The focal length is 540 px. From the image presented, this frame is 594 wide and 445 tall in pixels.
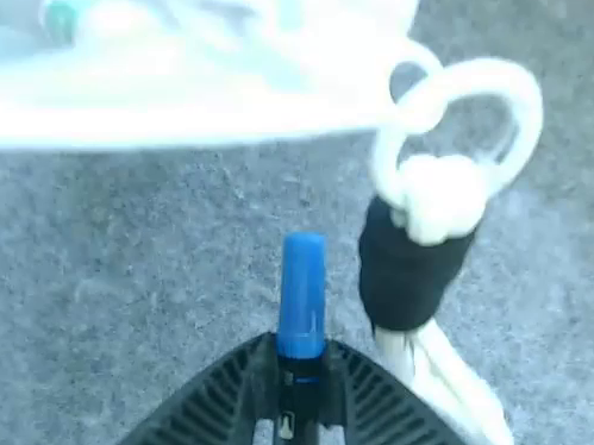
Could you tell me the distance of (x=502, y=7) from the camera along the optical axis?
10.91 inches

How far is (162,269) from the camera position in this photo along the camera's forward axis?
0.774 feet

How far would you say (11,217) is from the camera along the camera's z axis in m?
0.243

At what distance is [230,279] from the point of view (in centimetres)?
23.5

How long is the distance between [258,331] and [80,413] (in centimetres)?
7.7

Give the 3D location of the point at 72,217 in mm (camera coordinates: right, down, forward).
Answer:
(-98, -2, 243)

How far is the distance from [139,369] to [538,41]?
24.7 cm

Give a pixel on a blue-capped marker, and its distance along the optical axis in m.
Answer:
(300, 292), 0.115 m

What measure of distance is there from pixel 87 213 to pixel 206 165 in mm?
55

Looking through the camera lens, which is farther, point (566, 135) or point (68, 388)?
point (566, 135)

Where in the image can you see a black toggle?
(412,273)

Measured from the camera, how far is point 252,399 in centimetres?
10.8

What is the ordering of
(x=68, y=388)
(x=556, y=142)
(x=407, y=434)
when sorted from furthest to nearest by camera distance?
1. (x=556, y=142)
2. (x=68, y=388)
3. (x=407, y=434)

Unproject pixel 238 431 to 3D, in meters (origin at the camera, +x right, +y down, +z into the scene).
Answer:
(-0.010, 0.038, 0.096)

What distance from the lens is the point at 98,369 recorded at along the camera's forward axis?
0.224 metres

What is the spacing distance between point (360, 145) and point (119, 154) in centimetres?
11.0

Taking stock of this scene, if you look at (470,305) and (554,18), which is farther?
(554,18)

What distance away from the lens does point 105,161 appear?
0.822 feet

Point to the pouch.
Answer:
(166, 56)

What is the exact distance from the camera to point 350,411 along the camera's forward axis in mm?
98
